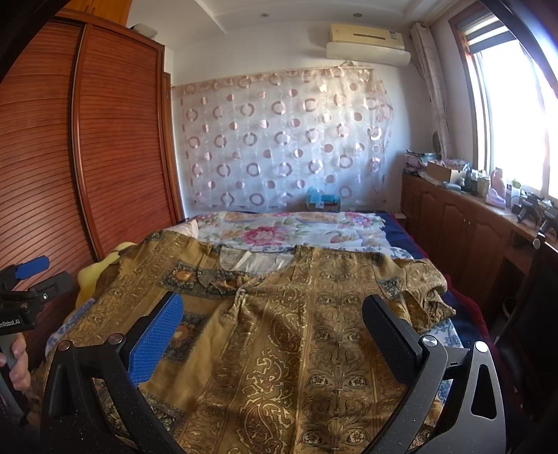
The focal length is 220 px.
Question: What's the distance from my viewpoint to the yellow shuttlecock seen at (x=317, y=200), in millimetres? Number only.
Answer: not found

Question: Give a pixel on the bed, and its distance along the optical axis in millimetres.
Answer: (x=390, y=240), 1045 mm

